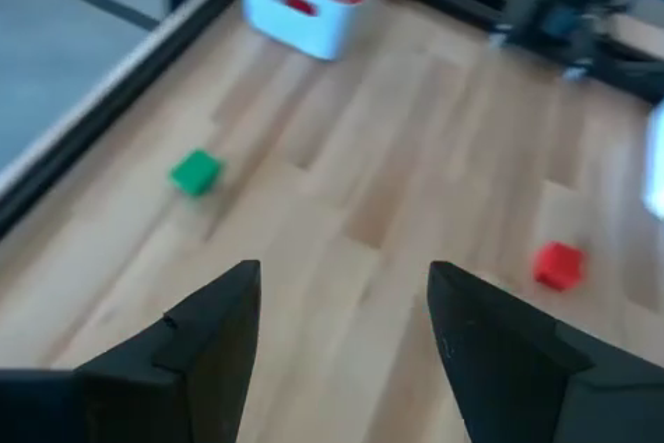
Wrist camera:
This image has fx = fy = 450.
Panning which way, left or right, would bring the red cube at pixel 558,264 through the centre of the view before it exits?
=> right
To drag the red cube at pixel 558,264 toward the centre of the photo, which way should it be pulled, right or left?
=> left
